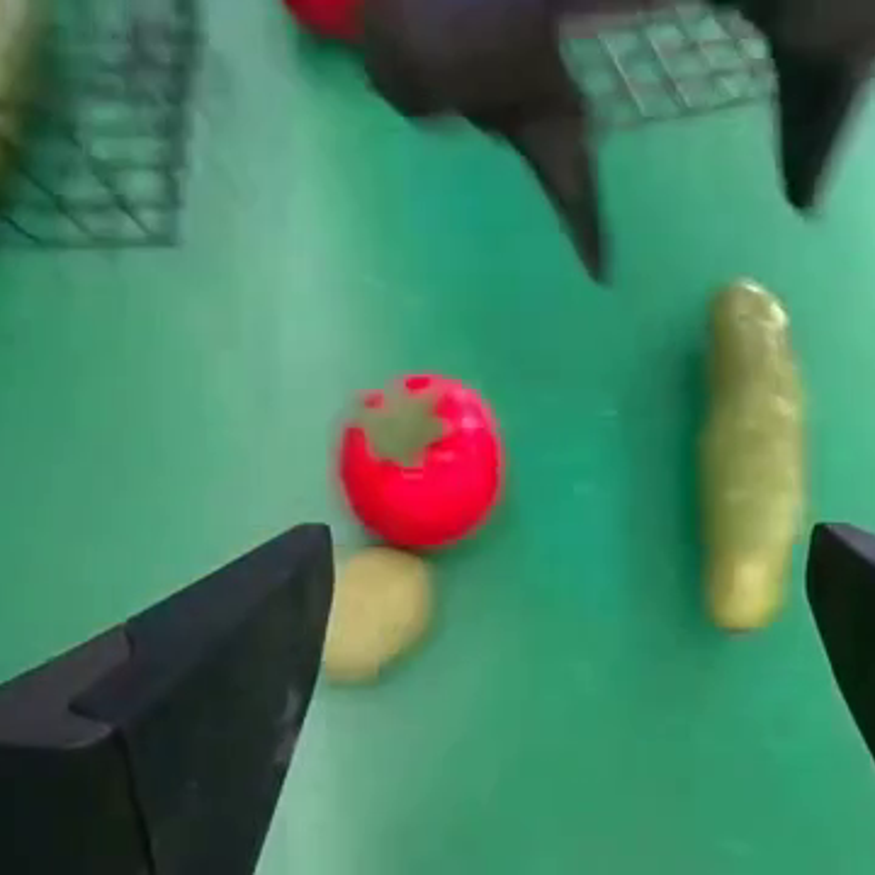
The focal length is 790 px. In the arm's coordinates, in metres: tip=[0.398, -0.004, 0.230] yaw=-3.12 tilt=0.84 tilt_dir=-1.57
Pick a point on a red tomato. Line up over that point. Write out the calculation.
Red tomato: at (419, 465)
Spot straight below the gripper: (529, 753)
Offset right in the picture: about -0.045 m
Offset up in the picture: about 0.096 m
Picture right, in the arm's axes = (cos(yaw), sin(yaw)) = (cos(-3.12), sin(-3.12)) = (-1.000, -0.022)
Picture up, in the arm's axes = (-sin(yaw), cos(yaw)) = (0.022, -1.000)
Move = offset right * picture right + offset up * picture up = -0.045 * (-1.000, -0.022) + 0.096 * (0.022, -1.000) = (0.047, -0.095) m
Goal = tip + move = (0.398, -0.004) + (0.047, -0.095) = (0.445, -0.099) m
Length of the move = sqrt(0.047^2 + (-0.095)^2) = 0.106 m
Lined up already (within 0.02 m)? 0.106 >= 0.02, so no
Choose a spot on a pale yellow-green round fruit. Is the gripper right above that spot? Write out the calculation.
Pale yellow-green round fruit: at (382, 603)
Spot straight below the gripper: (529, 753)
Offset right in the picture: about -0.058 m
Offset up in the picture: about 0.049 m
Picture right, in the arm's axes = (cos(yaw), sin(yaw)) = (cos(-3.12), sin(-3.12)) = (-1.000, -0.022)
Picture up, in the arm's axes = (-sin(yaw), cos(yaw)) = (0.022, -1.000)
Move = offset right * picture right + offset up * picture up = -0.058 * (-1.000, -0.022) + 0.049 * (0.022, -1.000) = (0.059, -0.048) m
Goal = tip + move = (0.398, -0.004) + (0.059, -0.048) = (0.457, -0.052) m
Length of the move = sqrt(0.059^2 + (-0.048)^2) = 0.076 m
Lined up (within 0.02 m)? 0.076 >= 0.02, so no
